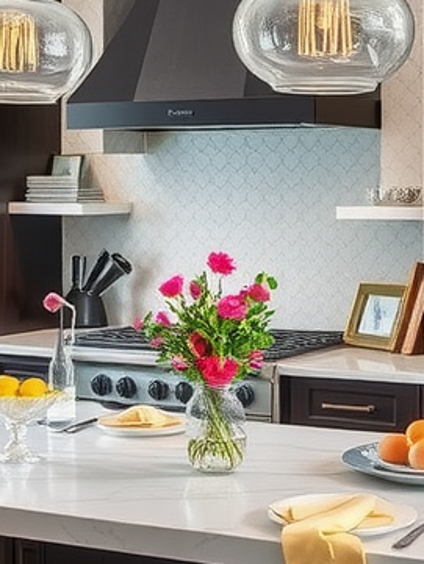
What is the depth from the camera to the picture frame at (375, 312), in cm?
506.6
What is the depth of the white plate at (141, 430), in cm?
343.3
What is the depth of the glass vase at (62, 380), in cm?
335.9
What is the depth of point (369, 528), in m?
2.604
